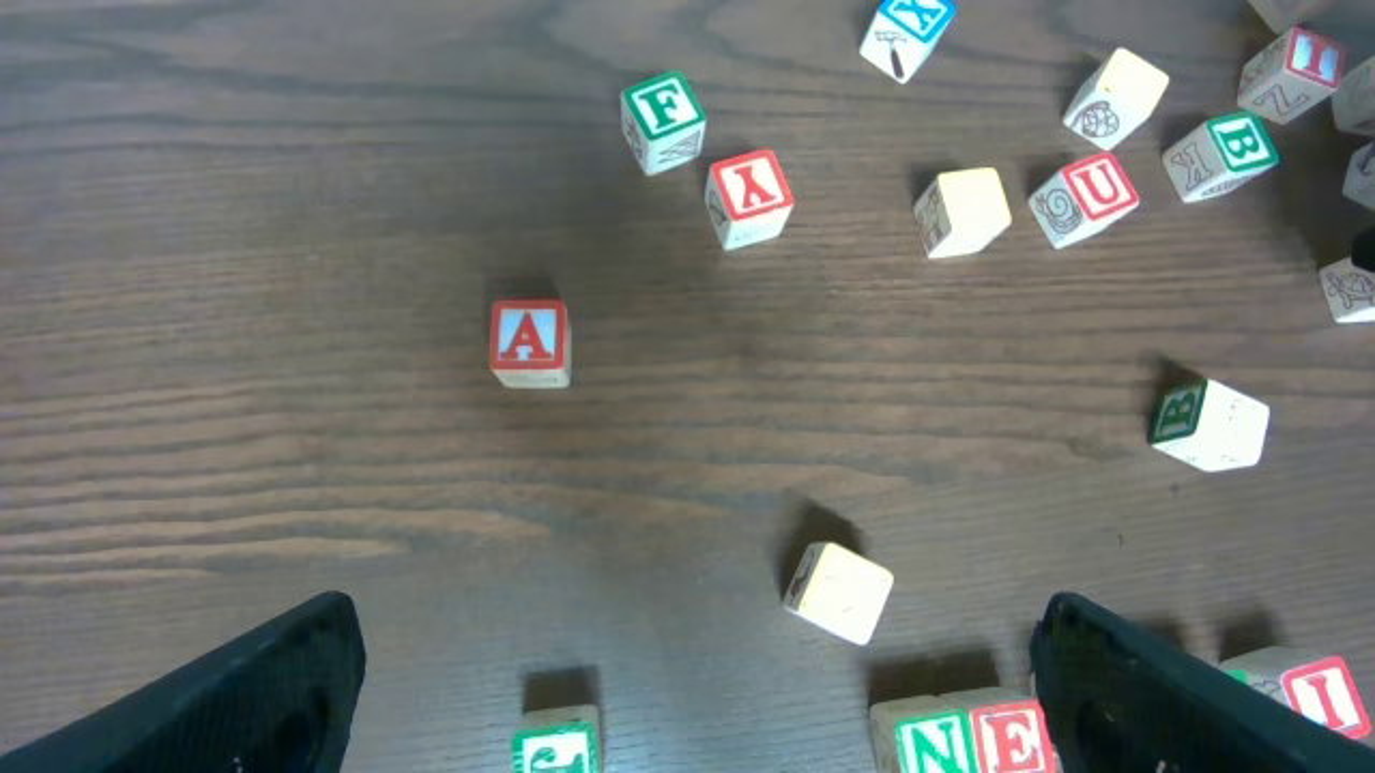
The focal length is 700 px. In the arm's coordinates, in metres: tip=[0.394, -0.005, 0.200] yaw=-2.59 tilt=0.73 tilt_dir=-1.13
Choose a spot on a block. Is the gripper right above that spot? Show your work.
Block: pixel (843, 582)
Where the gripper would land: (640, 598)
Error right in the image ≈ 0.078 m
Error up in the image ≈ 0.007 m
Image right, in the arm's axes = (cos(yaw), sin(yaw)) = (cos(-2.59), sin(-2.59)) = (-0.852, -0.524)
Image up, in the arm's axes = (-sin(yaw), cos(yaw)) = (0.524, -0.852)
Move = error right · image right + error up · image up = 0.078 · (-0.852, -0.524) + 0.007 · (0.524, -0.852) = (-0.063, -0.047) m
Target = tip + move = (0.394, -0.005) + (-0.063, -0.047) = (0.331, -0.052) m
Length of the move = √((-0.063)² + (-0.047)²) = 0.079 m
Lined up (within 0.02 m)? 0.079 ≥ 0.02, so no
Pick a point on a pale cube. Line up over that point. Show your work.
Pale cube: pixel (961, 211)
Where the gripper would land: (640, 598)
Error right in the image ≈ 0.140 m
Error up in the image ≈ 0.170 m
Image right, in the arm's axes = (cos(yaw), sin(yaw)) = (cos(-2.59), sin(-2.59)) = (-0.852, -0.524)
Image up, in the arm's axes = (-sin(yaw), cos(yaw)) = (0.524, -0.852)
Move = error right · image right + error up · image up = 0.140 · (-0.852, -0.524) + 0.170 · (0.524, -0.852) = (-0.030, -0.218) m
Target = tip + move = (0.394, -0.005) + (-0.030, -0.218) = (0.364, -0.223) m
Length of the move = √((-0.030)² + (-0.218)²) = 0.220 m
Lined up before moving (within 0.02 m)? 0.220 ≥ 0.02, so no
